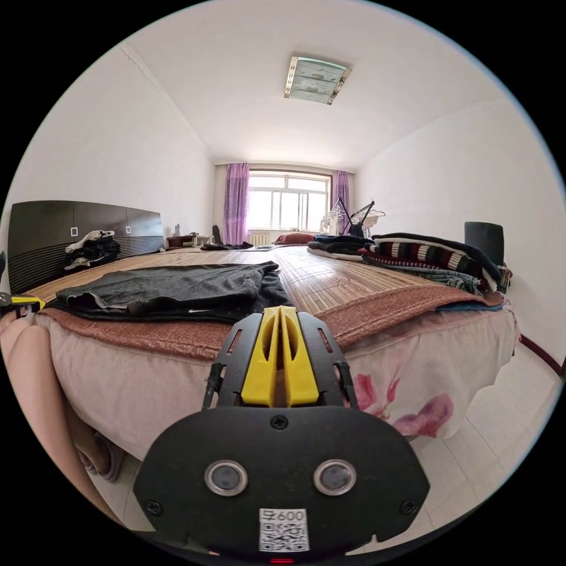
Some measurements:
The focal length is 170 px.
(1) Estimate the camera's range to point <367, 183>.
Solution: Close to 3.465 meters.
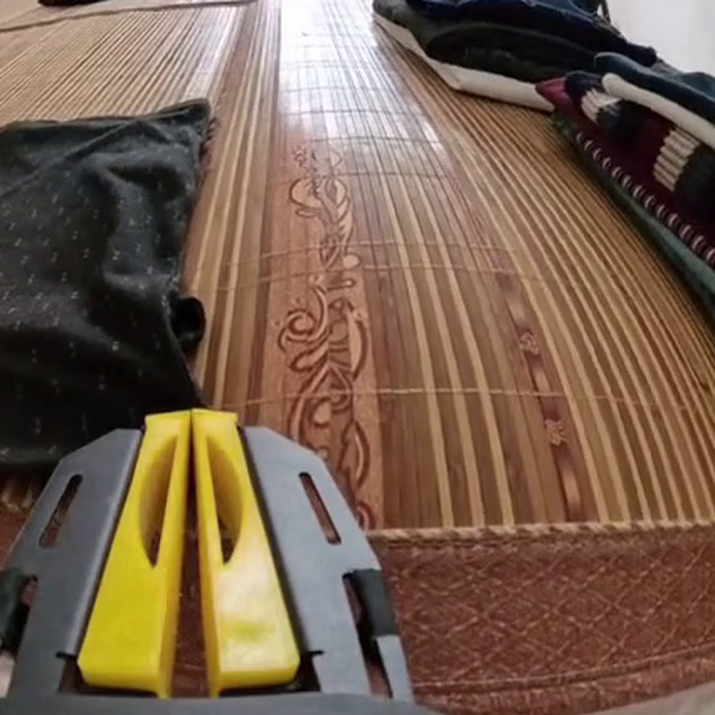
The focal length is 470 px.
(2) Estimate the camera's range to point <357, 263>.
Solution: Close to 0.284 meters.
